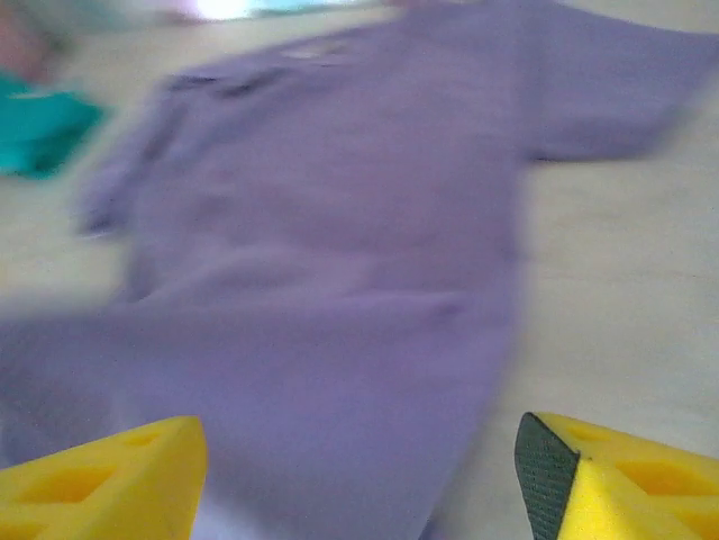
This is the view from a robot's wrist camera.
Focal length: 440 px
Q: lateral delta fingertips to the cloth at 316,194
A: From here, 1.5 in left.
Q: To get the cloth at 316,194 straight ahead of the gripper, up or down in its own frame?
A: Move down.
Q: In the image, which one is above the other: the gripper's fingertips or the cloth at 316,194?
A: In the image, the cloth at 316,194 is above the gripper's fingertips.
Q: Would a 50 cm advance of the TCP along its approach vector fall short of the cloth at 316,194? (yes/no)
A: No
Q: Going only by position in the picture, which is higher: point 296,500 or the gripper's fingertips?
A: The gripper's fingertips are higher in the picture.
